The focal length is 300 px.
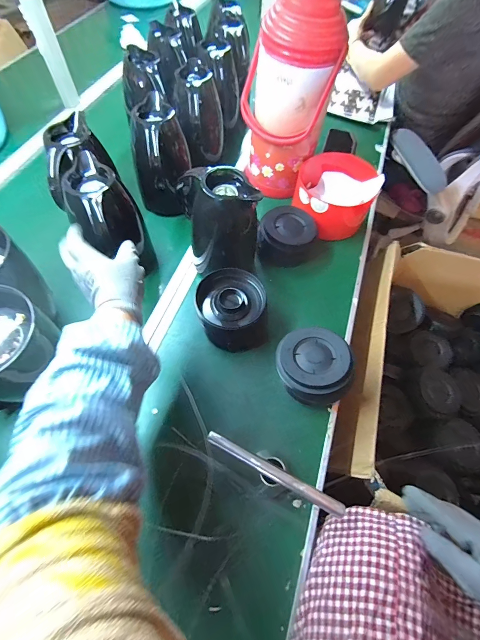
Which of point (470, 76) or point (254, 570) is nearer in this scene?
point (254, 570)

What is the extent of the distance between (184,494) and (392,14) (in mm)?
1569

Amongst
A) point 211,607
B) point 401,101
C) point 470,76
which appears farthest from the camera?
point 401,101

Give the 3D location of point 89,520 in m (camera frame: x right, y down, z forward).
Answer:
(-0.116, 0.155, 0.232)

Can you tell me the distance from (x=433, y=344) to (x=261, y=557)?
66.8cm

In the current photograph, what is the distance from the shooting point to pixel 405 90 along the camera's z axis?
1.01m

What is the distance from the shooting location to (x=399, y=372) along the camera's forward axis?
74.6 cm

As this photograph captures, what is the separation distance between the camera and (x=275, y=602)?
396 millimetres

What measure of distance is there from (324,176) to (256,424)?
0.60 meters

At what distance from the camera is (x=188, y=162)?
65.0 centimetres

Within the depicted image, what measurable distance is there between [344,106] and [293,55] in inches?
21.33

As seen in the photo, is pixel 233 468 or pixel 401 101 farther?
pixel 401 101

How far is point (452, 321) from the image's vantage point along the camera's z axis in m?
0.90

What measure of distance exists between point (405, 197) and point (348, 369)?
0.93 m

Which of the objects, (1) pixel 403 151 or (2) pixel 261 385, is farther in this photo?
(1) pixel 403 151

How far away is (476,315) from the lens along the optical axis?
0.88 m

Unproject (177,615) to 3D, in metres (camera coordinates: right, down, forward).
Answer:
(-0.078, 0.369, 0.377)

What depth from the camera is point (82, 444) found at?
0.27 meters

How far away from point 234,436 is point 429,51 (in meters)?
1.11

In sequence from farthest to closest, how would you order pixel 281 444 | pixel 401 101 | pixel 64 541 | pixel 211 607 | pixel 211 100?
pixel 401 101, pixel 211 100, pixel 281 444, pixel 211 607, pixel 64 541

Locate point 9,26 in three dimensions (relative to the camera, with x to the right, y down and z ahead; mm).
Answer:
(-935, -1189, 1224)

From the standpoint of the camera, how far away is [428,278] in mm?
947

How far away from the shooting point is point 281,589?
1.319ft
